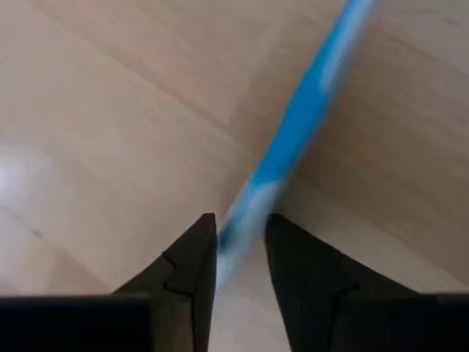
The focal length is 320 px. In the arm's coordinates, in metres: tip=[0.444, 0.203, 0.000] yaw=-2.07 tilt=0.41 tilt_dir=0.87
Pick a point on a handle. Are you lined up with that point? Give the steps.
Handle: at (239, 248)
Going straight down, the gripper lands at: (247, 226)
Error right in the image ≈ -0.004 m
Error up in the image ≈ -0.010 m
Image right, in the arm's axes = (cos(yaw), sin(yaw)) = (cos(-2.07), sin(-2.07)) = (-0.479, -0.878)
Image up, in the arm's axes = (-sin(yaw), cos(yaw)) = (0.878, -0.479)
Move = error right · image right + error up · image up = -0.004 · (-0.479, -0.878) + (-0.010) · (0.878, -0.479) = (-0.007, 0.008) m
Target = tip + move = (0.444, 0.203) + (-0.007, 0.008) = (0.437, 0.211) m
Length of the move = √((-0.007)² + 0.008²) = 0.011 m
Lined up (within 0.02 m)? 0.011 < 0.02, so yes
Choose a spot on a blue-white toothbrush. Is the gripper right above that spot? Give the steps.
Blue-white toothbrush: at (305, 108)
Going straight down, the gripper lands at: (247, 226)
Error right in the image ≈ 0.016 m
Error up in the image ≈ 0.040 m
Image right, in the arm's axes = (cos(yaw), sin(yaw)) = (cos(-2.07), sin(-2.07)) = (-0.479, -0.878)
Image up, in the arm's axes = (-sin(yaw), cos(yaw)) = (0.878, -0.479)
Move = error right · image right + error up · image up = 0.016 · (-0.479, -0.878) + 0.040 · (0.878, -0.479) = (0.027, -0.033) m
Target = tip + move = (0.444, 0.203) + (0.027, -0.033) = (0.471, 0.170) m
Length of the move = √(0.027² + (-0.033)²) = 0.043 m
Lined up (within 0.02 m)? 0.043 ≥ 0.02, so no
